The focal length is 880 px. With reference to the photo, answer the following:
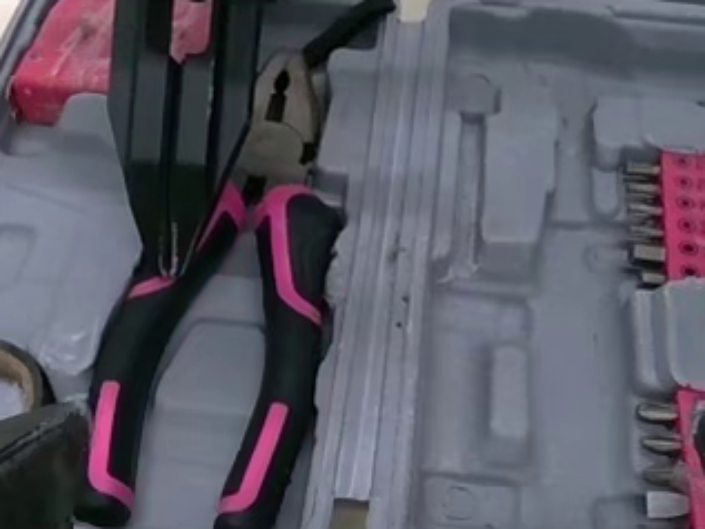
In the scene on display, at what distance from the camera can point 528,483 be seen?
19.3 centimetres

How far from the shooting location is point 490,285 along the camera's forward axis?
0.744ft

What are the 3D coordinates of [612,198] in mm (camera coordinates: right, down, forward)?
(73, -18, 251)

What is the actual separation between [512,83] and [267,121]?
78 mm

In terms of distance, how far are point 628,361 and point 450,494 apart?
0.059m

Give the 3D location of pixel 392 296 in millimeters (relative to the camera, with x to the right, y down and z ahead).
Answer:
(10, 8, 214)

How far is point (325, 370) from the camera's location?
207 millimetres

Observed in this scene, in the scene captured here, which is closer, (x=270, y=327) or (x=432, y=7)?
(x=270, y=327)

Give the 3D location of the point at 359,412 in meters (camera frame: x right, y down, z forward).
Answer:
(0.002, 0.034, 0.198)

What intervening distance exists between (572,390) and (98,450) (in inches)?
4.40

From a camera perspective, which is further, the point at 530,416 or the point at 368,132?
the point at 368,132

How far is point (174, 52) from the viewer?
0.682ft

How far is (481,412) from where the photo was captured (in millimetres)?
204

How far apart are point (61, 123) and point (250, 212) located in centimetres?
6.4

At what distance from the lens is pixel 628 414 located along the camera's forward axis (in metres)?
0.207

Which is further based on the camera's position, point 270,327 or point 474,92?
point 474,92

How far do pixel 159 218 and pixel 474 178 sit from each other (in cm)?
8.8

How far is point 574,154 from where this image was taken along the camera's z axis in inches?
10.25

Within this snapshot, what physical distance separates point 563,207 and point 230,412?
0.359ft

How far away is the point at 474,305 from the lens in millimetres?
223

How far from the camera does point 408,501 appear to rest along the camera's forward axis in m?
0.183

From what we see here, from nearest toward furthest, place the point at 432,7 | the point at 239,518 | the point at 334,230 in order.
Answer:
the point at 239,518
the point at 334,230
the point at 432,7

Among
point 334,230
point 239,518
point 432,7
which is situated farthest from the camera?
point 432,7
